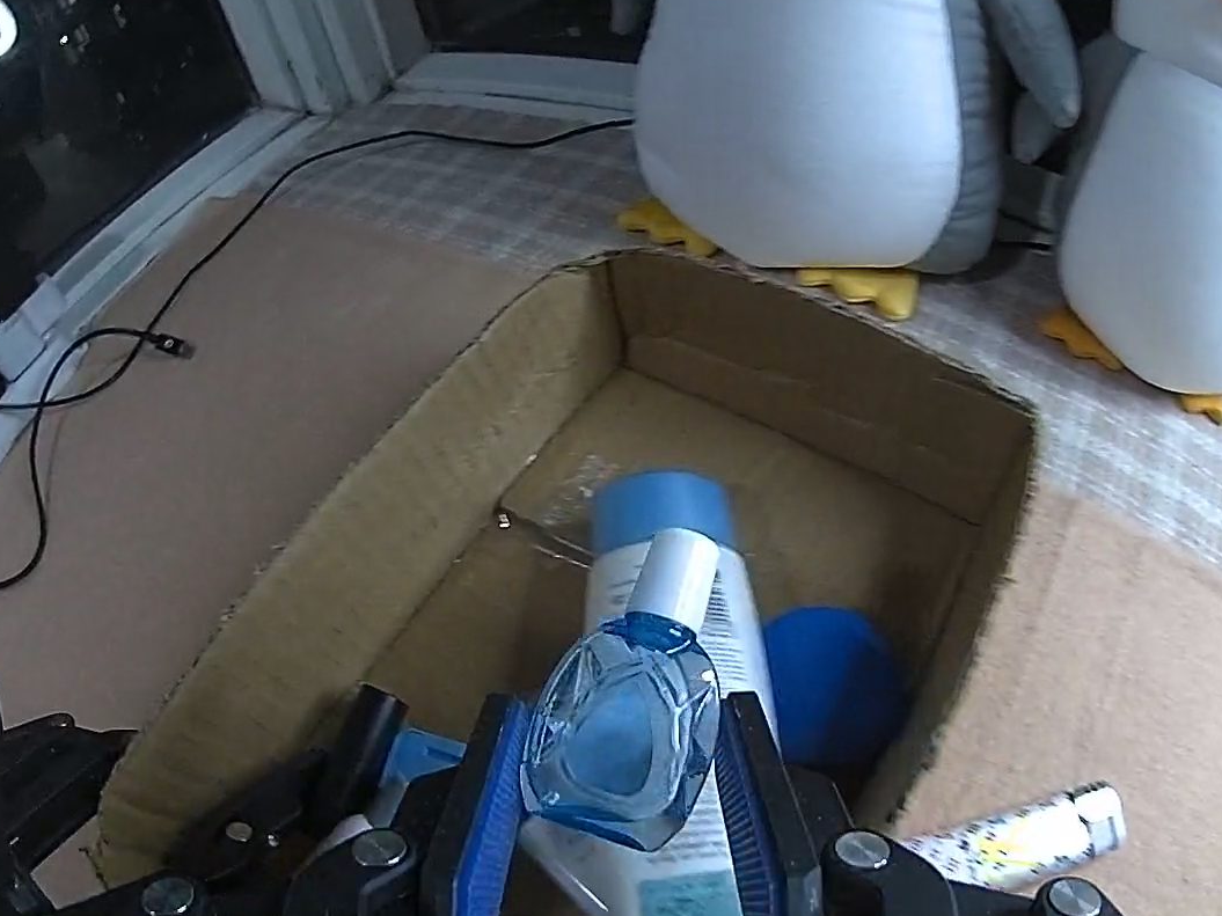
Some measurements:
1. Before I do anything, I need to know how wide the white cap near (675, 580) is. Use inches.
My estimate is 0.5 in.
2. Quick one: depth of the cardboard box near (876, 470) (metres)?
Roughly 0.242 m from the viewpoint.
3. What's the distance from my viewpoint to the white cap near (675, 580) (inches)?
Roughly 5.1 in from the viewpoint.
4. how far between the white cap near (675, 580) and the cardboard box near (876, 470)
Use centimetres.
Approximately 14.1 cm.
